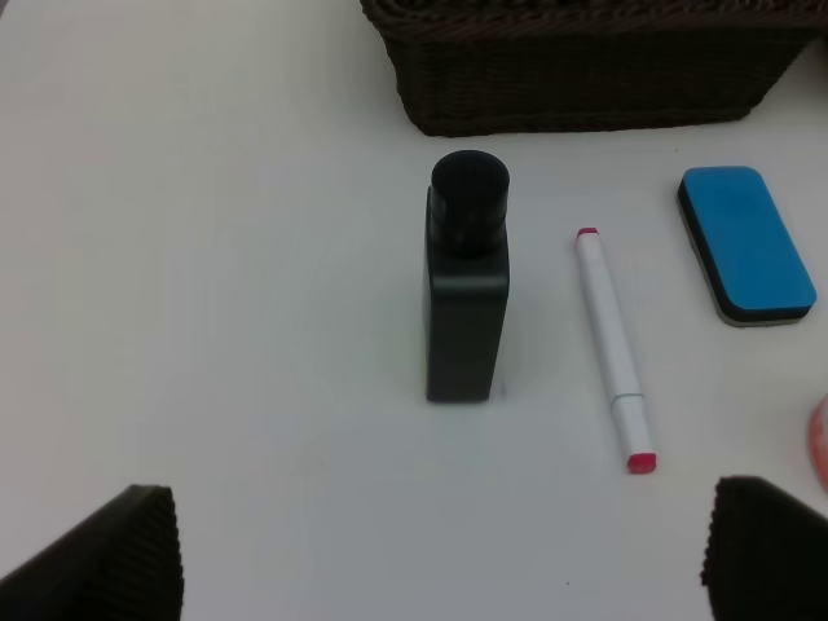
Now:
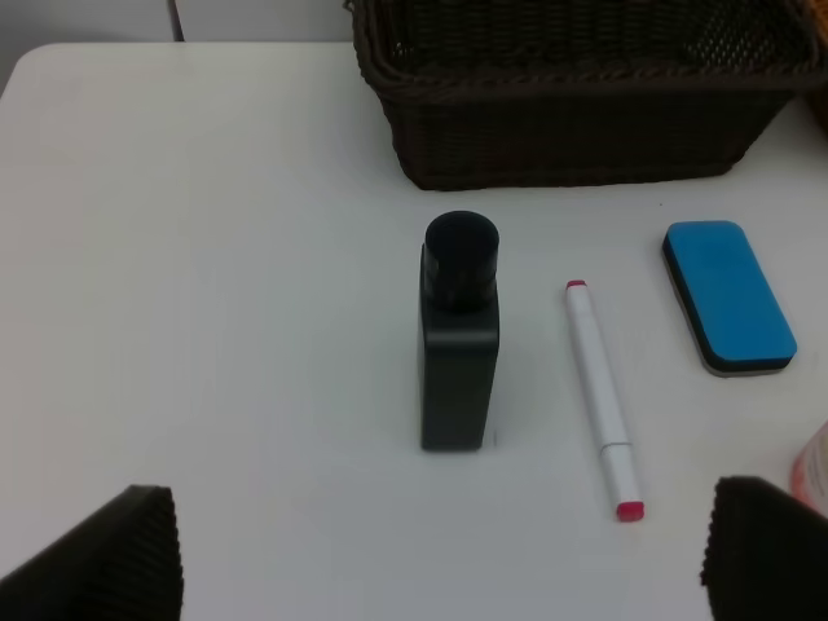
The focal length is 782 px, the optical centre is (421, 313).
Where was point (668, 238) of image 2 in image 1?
[683, 185]
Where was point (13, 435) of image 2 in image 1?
[8, 386]
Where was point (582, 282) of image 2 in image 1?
[594, 230]
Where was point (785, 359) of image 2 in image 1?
[804, 308]
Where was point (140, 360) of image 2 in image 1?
[137, 310]
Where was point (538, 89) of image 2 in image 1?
[550, 25]
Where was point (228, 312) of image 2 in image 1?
[227, 261]
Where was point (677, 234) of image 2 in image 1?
[693, 181]
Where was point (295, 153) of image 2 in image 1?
[295, 97]
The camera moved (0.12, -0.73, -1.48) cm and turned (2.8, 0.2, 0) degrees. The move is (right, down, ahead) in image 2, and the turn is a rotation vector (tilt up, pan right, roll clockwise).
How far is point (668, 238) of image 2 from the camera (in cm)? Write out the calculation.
In image 1: (683, 185)
Lens distortion: small
Corrected for the turn = (683, 185) rotated by (-2.8, -0.2, 0) degrees = (678, 224)
Disparity in y = 224 - 238 = -14 px
Pixels from centre = 224 - 313 = -89 px
Depth = (focal length × move down - pixels from centre × move ahead) / disparity = (782 × (-0.73) - (-89) × (-1.48)) / (-14) = (-570.86 - 131.72) / (-14) = -702.58 / (-14) = 50.2 cm
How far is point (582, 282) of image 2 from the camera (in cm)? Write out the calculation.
In image 1: (594, 230)
Lens distortion: small
Corrected for the turn = (594, 230) rotated by (-2.8, -0.2, 0) degrees = (590, 269)
Disparity in y = 269 - 282 = -13 px
Pixels from centre = 269 - 313 = -44 px
Depth = (focal length × move down - pixels from centre × move ahead) / disparity = (782 × (-0.73) - (-44) × (-1.48)) / (-13) = (-570.86 - 65.12) / (-13) = -635.98 / (-13) = 48.9 cm
